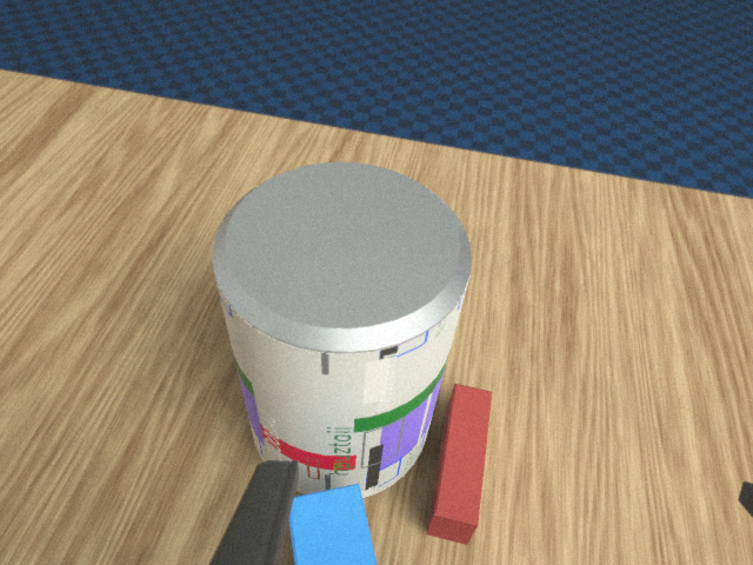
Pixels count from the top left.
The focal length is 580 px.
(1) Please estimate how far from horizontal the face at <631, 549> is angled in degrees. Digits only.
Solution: 0
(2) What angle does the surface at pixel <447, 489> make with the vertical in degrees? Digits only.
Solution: 90
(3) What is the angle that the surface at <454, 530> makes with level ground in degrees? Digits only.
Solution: 90
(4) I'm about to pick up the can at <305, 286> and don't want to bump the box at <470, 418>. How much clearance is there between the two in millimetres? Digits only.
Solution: 7
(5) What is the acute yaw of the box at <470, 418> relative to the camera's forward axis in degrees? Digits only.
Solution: 9
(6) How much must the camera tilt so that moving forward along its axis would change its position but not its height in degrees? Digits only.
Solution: 49
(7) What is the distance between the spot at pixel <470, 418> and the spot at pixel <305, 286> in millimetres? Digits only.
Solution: 106
